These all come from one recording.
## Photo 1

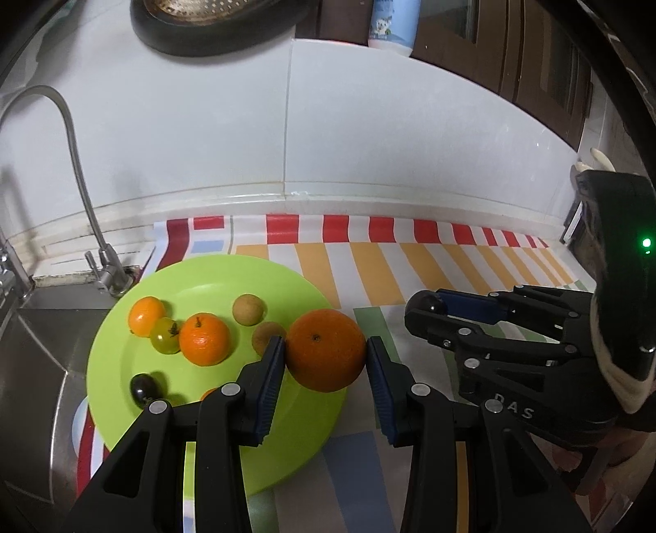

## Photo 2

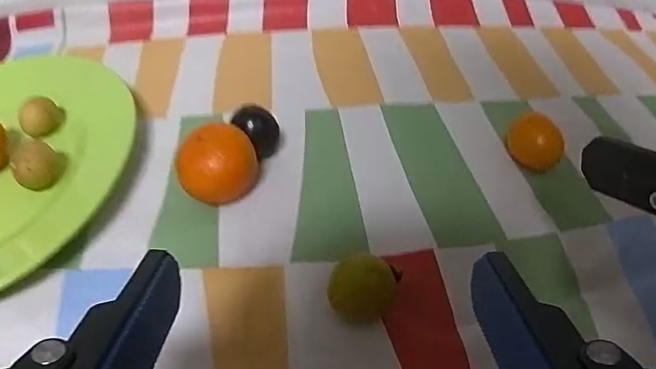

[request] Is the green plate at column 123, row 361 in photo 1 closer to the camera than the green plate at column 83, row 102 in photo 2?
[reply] yes
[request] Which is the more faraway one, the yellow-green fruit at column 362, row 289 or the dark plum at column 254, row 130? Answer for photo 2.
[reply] the dark plum
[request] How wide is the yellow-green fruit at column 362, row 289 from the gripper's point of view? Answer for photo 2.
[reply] ~0.028 m
